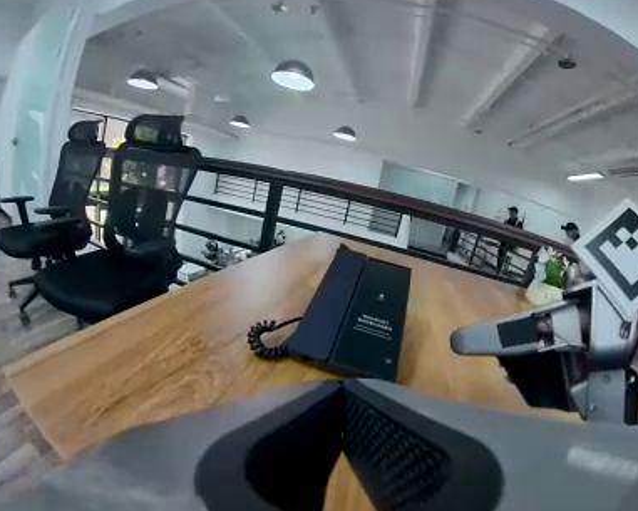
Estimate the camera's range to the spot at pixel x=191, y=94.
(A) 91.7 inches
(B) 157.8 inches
B
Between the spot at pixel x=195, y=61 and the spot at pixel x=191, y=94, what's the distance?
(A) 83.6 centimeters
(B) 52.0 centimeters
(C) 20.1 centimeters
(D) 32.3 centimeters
A
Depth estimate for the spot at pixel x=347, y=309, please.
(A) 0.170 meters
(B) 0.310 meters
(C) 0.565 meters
B
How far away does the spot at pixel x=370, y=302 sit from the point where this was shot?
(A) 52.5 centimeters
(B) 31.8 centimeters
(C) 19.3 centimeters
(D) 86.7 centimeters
B
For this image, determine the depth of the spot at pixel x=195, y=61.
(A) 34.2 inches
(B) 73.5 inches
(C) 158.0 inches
C
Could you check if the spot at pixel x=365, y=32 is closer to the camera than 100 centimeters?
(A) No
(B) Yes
A
